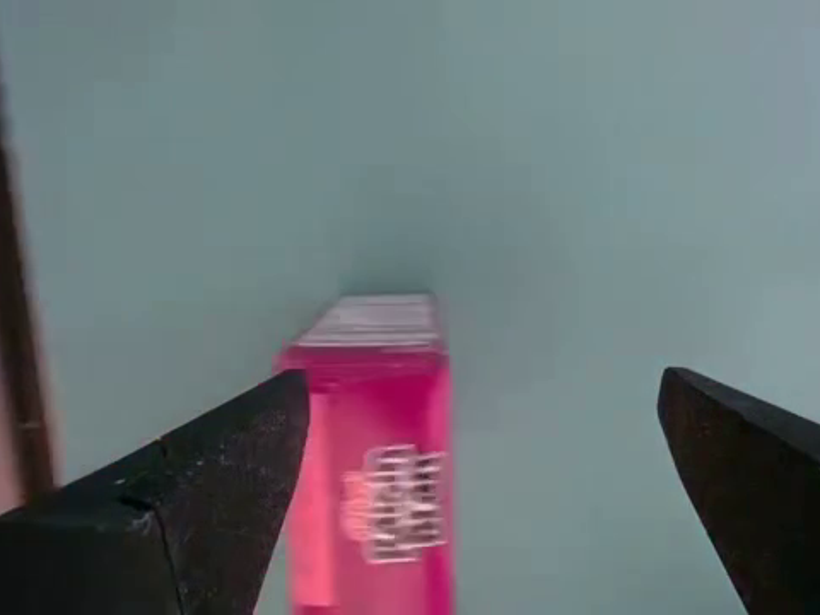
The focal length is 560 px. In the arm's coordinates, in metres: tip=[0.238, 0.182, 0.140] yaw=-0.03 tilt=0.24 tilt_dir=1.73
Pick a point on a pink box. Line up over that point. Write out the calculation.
Pink box: at (371, 509)
Going straight down, the gripper lands at: (486, 310)
Offset right in the image: about -0.029 m
Offset up in the image: about -0.030 m
Image right, in the arm's axes = (cos(yaw), sin(yaw)) = (cos(-0.03), sin(-0.03)) = (1.000, -0.030)
Image up, in the arm's axes = (-sin(yaw), cos(yaw)) = (0.030, 1.000)
Move = offset right * image right + offset up * image up = -0.029 * (1.000, -0.030) + (-0.030) * (0.030, 1.000) = (-0.030, -0.029) m
Target = tip + move = (0.238, 0.182) + (-0.030, -0.029) = (0.208, 0.153) m
Length of the move = sqrt((-0.030)^2 + (-0.029)^2) = 0.042 m
Lined up before the move (within 0.02 m)? 0.042 >= 0.02, so no
